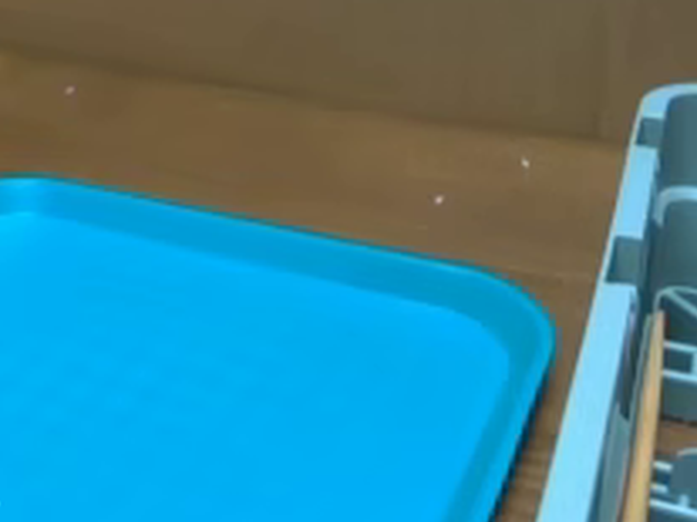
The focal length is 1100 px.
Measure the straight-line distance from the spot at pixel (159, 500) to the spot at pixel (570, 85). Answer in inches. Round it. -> 14 inches.
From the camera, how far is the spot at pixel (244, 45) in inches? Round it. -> 27 inches.
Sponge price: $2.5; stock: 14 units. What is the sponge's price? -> The sponge's price is $2.5.
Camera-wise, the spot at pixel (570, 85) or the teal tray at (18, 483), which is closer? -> The teal tray at (18, 483).
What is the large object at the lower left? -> It is a bright blue tray with rounded corners.
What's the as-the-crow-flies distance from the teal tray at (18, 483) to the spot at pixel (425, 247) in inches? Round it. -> 9 inches.
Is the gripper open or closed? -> The gripper isn't visible in the photo, so its state can't be told.
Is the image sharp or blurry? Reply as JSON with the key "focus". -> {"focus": "blurry"}
